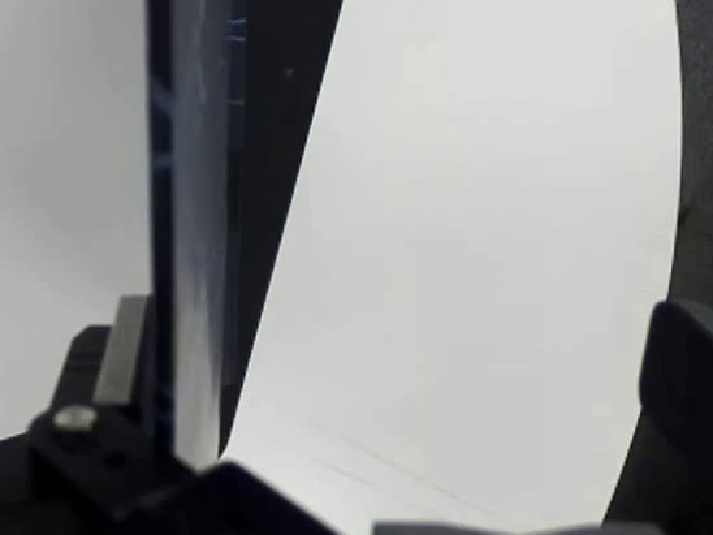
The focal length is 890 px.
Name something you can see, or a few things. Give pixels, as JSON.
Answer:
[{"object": "cover", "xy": [185, 76]}]

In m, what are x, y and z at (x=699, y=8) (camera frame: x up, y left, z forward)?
(0.512, -0.664, 1.843)

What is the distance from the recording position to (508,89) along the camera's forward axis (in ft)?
1.50

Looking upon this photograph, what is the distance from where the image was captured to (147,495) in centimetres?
9.6

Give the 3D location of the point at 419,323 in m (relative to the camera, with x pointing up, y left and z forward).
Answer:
(-0.030, -0.032, 0.491)

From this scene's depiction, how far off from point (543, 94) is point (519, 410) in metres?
0.21

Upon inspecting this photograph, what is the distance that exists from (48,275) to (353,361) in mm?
199

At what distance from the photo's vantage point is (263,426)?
1.463 ft

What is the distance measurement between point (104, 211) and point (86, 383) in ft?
0.64

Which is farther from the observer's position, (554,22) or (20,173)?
(554,22)

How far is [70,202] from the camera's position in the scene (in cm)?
30.0

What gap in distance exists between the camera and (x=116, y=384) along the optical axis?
0.399 ft

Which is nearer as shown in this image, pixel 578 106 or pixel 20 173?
pixel 20 173

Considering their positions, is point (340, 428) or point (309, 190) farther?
point (340, 428)

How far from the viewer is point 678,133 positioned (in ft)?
1.88

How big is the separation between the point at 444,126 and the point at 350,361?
0.13m

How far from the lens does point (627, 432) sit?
2.290 feet

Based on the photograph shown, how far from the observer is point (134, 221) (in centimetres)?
31.3
